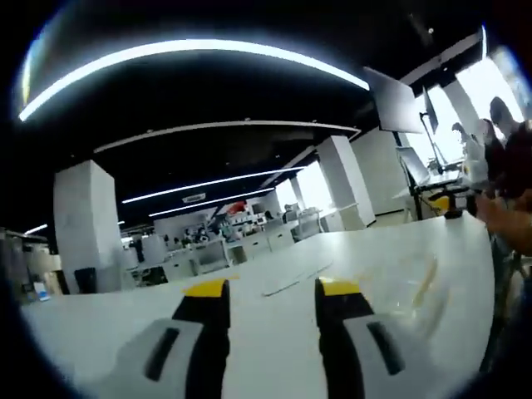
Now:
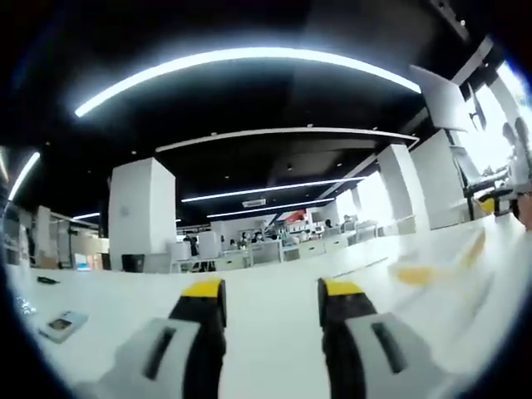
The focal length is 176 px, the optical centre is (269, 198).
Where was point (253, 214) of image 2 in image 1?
[194, 209]
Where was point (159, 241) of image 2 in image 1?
[106, 250]
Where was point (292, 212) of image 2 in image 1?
[232, 204]
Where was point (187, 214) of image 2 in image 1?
[129, 215]
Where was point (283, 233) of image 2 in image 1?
[226, 227]
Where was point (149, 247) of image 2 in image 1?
[97, 258]
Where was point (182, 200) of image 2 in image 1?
[123, 201]
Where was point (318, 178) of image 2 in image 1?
[257, 169]
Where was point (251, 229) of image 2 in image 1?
[194, 225]
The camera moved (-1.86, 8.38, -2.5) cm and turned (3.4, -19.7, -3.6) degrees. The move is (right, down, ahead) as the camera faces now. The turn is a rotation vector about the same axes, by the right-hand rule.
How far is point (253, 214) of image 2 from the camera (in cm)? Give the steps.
Same point in image 1: (194, 209)
Lens distortion: too large to triangulate
Estimated depth ~ 529.1 cm
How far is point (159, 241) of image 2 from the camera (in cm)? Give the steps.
Same point in image 1: (106, 250)
Lens distortion: too large to triangulate
Estimated depth ~ 238.0 cm
